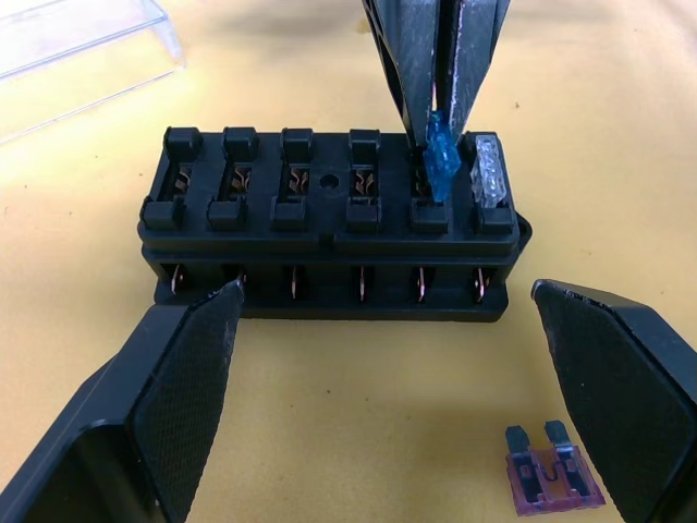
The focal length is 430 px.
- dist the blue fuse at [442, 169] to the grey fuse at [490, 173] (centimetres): 1.4
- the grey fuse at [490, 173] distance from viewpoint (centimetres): 10.0
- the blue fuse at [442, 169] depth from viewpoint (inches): 3.7
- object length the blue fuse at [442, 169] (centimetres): 2.0
